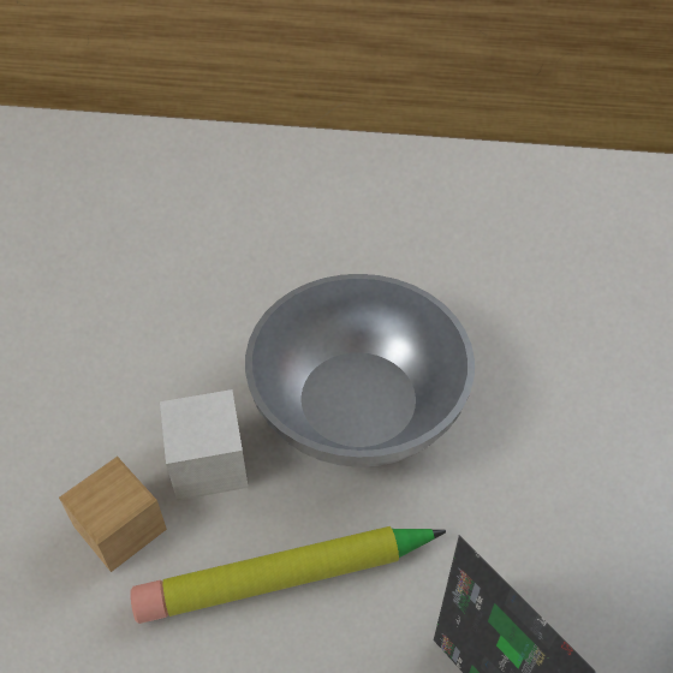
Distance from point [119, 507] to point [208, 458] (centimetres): 4
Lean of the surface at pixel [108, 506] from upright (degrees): 90
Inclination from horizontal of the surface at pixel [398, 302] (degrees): 71
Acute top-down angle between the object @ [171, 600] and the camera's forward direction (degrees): 76
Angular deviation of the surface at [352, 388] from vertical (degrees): 90
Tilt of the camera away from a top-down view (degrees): 39
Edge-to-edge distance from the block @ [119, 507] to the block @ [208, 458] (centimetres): 1
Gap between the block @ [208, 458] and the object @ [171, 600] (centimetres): 4
